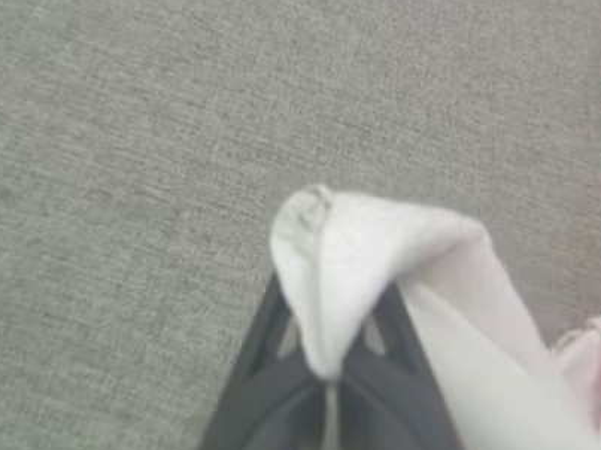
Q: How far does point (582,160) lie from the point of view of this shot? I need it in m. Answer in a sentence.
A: Point (582,160) sits about 0.214 m away.
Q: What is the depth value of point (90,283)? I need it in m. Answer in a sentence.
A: I'd say 0.150 m.
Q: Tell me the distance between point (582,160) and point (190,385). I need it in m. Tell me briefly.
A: Looks like 0.136 m.
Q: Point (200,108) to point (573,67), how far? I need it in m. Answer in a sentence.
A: It comes to 0.133 m.
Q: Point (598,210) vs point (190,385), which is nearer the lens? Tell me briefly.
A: Point (190,385), by the look of it.
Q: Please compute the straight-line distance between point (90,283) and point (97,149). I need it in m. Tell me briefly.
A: Just about 0.035 m.
